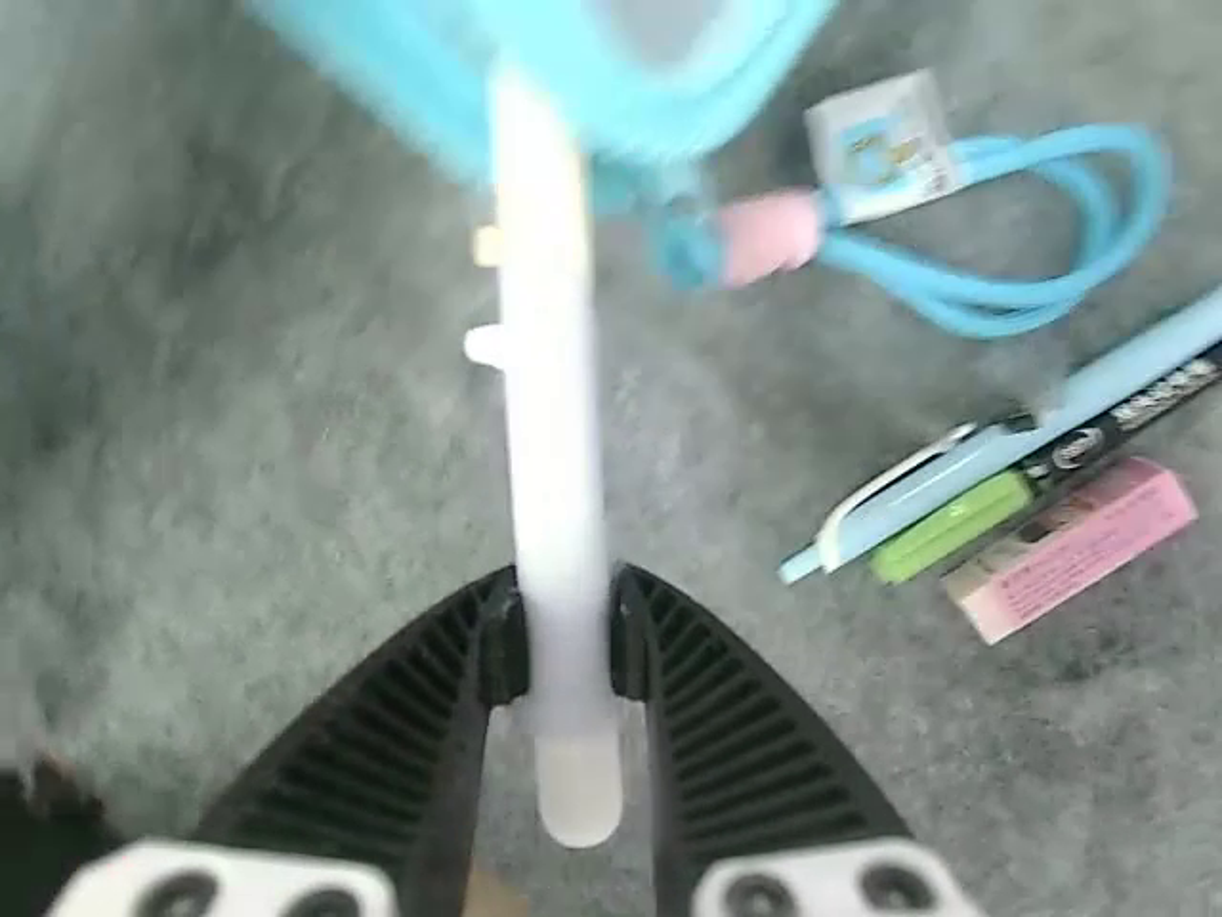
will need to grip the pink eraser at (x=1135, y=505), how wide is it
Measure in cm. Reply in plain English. The width of the pink eraser at (x=1135, y=505) is 2.1cm.
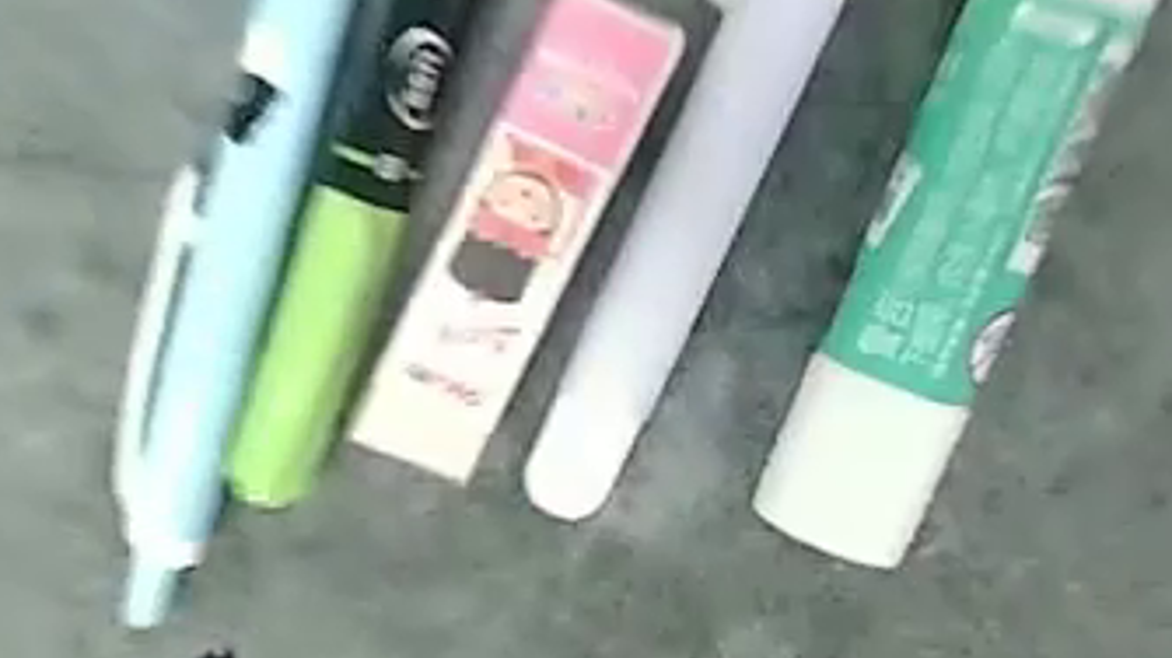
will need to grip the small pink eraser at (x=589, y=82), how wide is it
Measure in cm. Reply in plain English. The width of the small pink eraser at (x=589, y=82) is 1.6cm.
